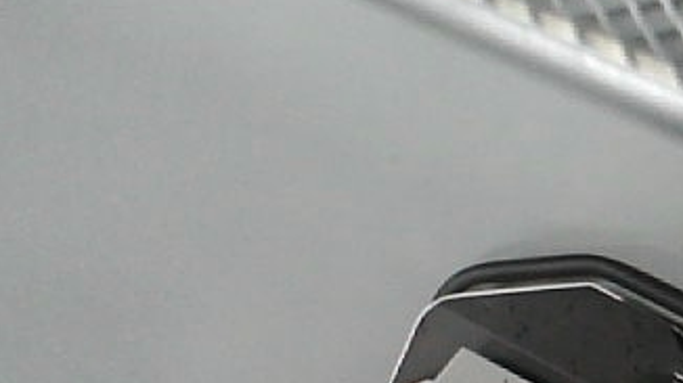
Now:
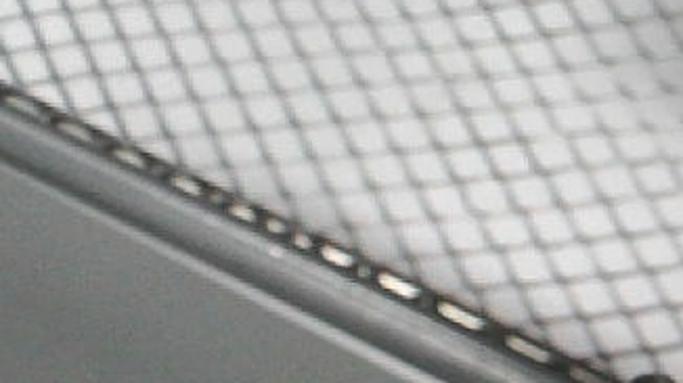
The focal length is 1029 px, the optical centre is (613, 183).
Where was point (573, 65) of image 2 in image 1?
out of view
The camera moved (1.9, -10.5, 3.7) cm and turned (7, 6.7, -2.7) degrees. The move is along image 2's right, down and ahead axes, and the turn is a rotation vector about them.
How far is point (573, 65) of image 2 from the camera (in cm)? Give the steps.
Match in image 1: out of view, so can't triangulate
Estimated depth ≈ 16.6 cm
